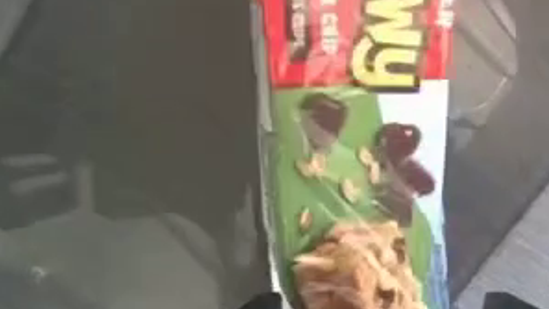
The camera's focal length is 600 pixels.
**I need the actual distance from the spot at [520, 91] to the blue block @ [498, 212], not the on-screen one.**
not in frame

